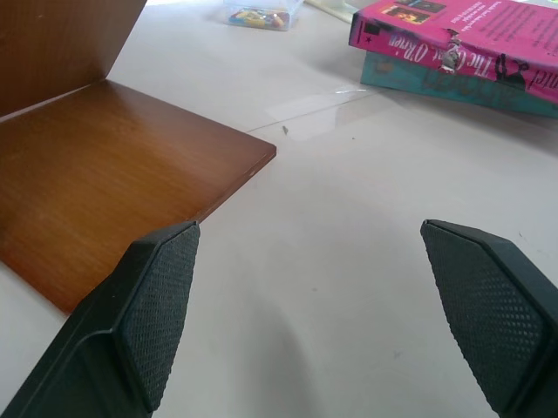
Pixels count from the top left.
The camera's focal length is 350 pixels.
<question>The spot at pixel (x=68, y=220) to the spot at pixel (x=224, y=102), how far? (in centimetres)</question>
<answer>15.7</answer>
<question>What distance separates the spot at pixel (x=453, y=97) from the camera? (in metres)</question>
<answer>0.312</answer>
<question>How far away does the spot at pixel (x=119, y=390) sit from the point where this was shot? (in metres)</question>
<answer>0.062</answer>
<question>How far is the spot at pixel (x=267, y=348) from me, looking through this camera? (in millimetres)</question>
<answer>138</answer>
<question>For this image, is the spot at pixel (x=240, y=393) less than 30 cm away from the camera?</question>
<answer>yes</answer>
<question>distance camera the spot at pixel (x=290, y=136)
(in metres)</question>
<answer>0.251</answer>
